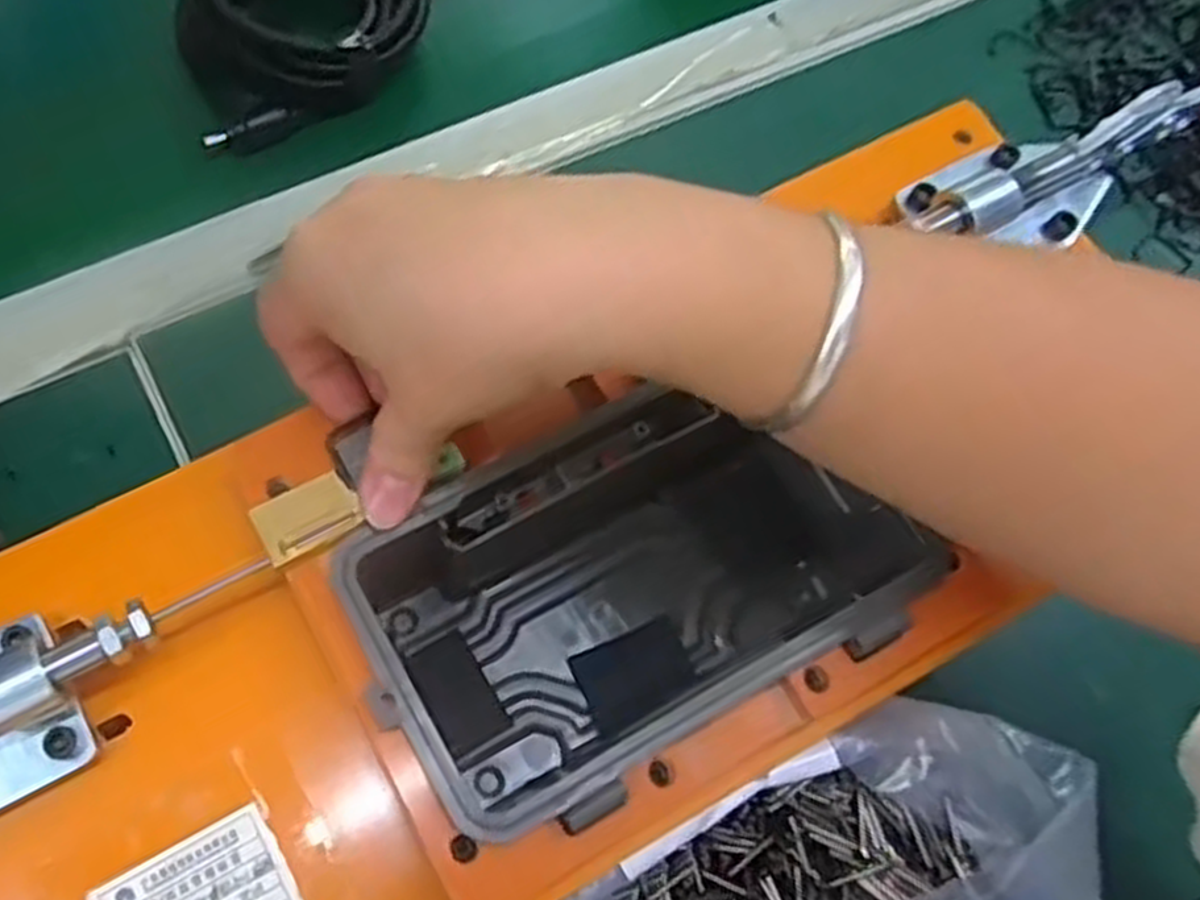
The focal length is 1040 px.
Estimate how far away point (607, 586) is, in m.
0.310
